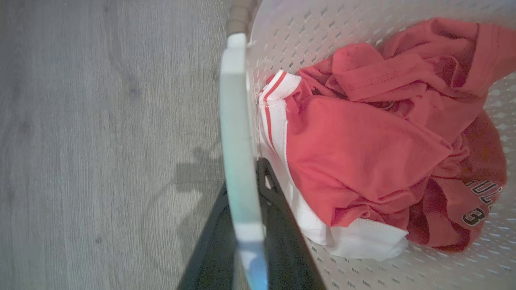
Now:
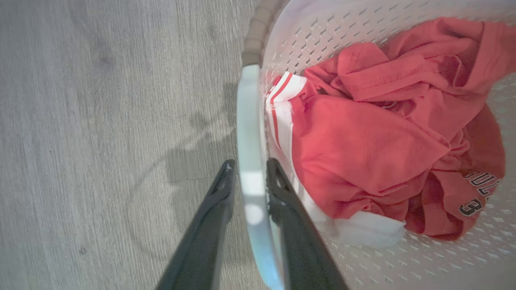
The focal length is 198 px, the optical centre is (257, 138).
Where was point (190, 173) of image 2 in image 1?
[192, 177]
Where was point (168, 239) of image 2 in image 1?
[171, 230]
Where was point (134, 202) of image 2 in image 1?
[147, 199]
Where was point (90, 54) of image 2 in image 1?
[122, 85]
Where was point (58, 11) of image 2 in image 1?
[98, 53]
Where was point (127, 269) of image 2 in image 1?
[135, 255]
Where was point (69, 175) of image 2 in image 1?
[95, 176]
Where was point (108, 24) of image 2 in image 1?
[138, 65]
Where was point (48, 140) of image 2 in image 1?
[81, 149]
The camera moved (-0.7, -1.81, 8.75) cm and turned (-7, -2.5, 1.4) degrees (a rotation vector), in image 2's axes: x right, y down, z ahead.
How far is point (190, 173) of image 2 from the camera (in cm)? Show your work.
Match in image 1: (192, 177)
Lens distortion: small
Without the rotation = (192, 177) rotated by (7, 2.5, -1.4) degrees = (203, 153)
Shift in y = 153 - 173 = -20 px
Pixels from centre = 153 - 138 = 15 px
Depth = (focal length · move down - pixels from centre · move ahead) / shift = (198 · (-1.81) - 15 · 8.75) / (-20) = (-358.38 - 131.25) / (-20) = -489.63 / (-20) = 24.5 cm
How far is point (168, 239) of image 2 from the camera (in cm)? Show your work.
Match in image 1: (171, 230)
Lens distortion: small
Without the rotation = (171, 230) rotated by (7, 2.5, -1.4) degrees = (187, 203)
Shift in y = 203 - 239 = -36 px
Pixels from centre = 203 - 138 = 65 px
Depth = (focal length · move down - pixels from centre · move ahead) / shift = (198 · (-1.81) - 65 · 8.75) / (-36) = (-358.38 - 568.75) / (-36) = -927.13 / (-36) = 25.8 cm
